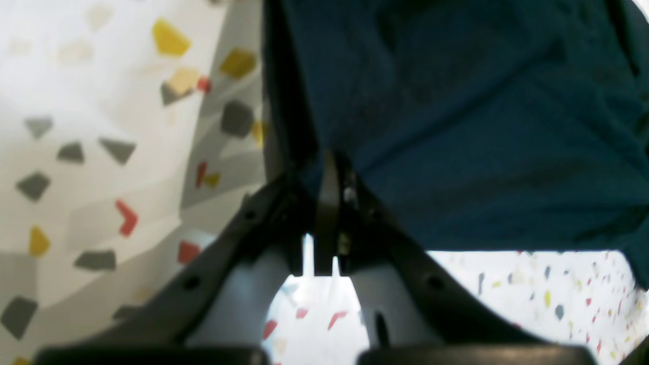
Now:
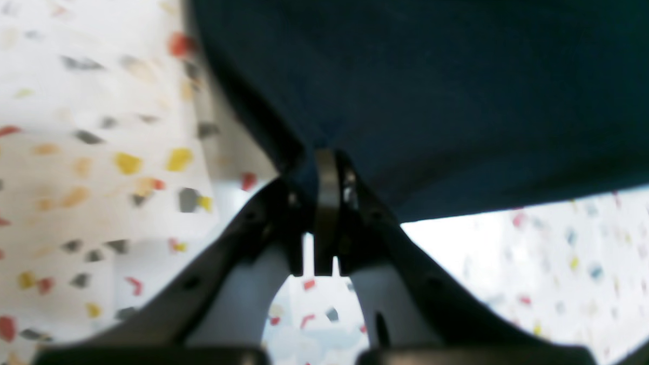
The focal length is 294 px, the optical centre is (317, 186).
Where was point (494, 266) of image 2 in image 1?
[497, 278]
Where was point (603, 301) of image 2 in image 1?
[560, 329]
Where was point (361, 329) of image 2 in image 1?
hidden
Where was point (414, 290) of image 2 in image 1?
on the gripper
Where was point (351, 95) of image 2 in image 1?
[423, 65]
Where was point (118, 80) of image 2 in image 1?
out of view
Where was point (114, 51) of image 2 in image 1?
out of view
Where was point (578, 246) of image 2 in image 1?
[549, 272]
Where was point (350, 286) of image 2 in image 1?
hidden
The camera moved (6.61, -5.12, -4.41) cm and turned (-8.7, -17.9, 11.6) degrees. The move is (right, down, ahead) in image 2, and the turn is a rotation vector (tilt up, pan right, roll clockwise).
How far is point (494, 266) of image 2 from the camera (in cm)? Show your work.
Same point in image 1: (497, 278)
Lens distortion: small
With the camera's turn undone = (497, 278) rotated by (8.7, 17.9, -11.6) degrees = (666, 193)
Shift in x = 666 - 494 = 172 px
Pixels from centre = 666 - 317 = 349 px
Depth = (focal length * move right - pixels from centre * move ahead) / shift = (294 * 6.61 - 349 * (-4.41)) / 172 = (1943.34 - (-1539.09)) / 172 = 3482.43 / 172 = 20.2 cm
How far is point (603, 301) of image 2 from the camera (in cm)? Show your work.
Same point in image 1: (560, 329)
Lens distortion: too large to triangulate
Estimated depth ≈ 22.0 cm
